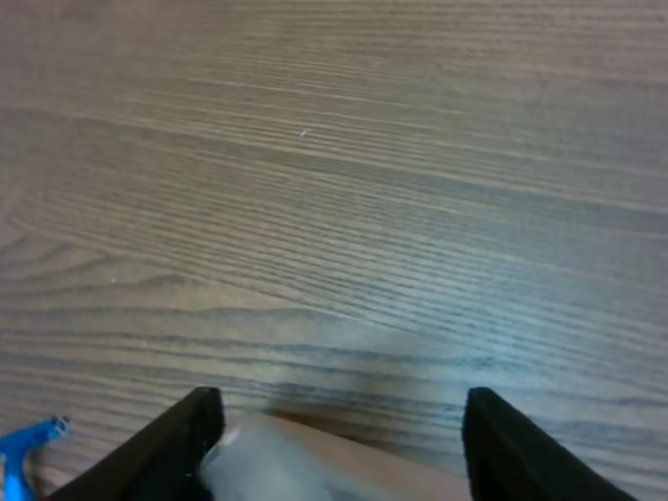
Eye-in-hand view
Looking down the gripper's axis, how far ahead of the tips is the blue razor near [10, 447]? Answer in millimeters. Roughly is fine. 97
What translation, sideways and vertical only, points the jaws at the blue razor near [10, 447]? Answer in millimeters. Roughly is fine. left by 171, down by 121
